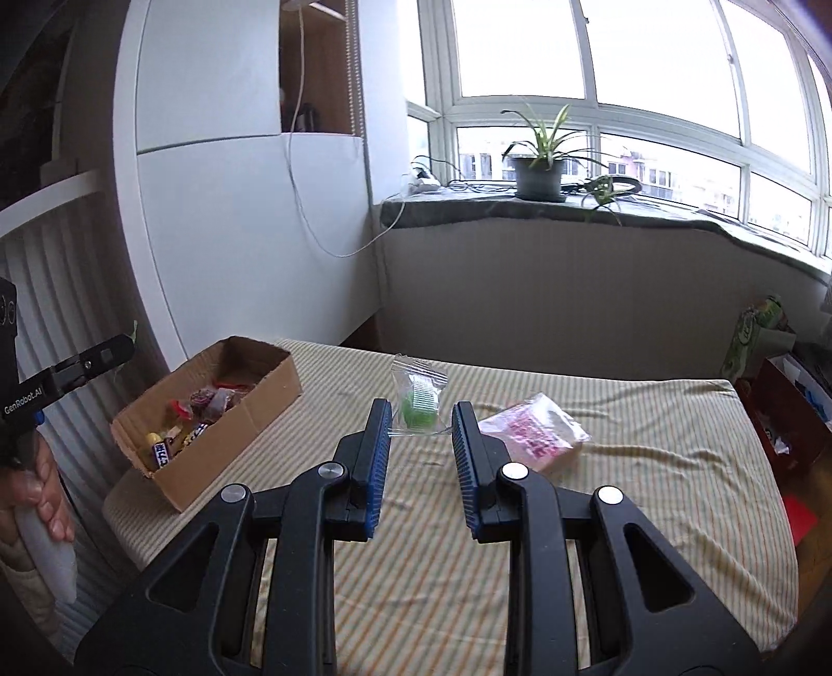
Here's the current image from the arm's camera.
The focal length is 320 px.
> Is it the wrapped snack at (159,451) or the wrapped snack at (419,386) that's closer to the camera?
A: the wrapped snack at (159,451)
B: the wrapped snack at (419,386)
B
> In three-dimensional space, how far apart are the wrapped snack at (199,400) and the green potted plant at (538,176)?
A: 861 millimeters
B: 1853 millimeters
A
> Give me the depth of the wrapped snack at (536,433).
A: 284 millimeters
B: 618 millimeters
A
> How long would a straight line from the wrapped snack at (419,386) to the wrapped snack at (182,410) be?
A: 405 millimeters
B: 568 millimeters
A
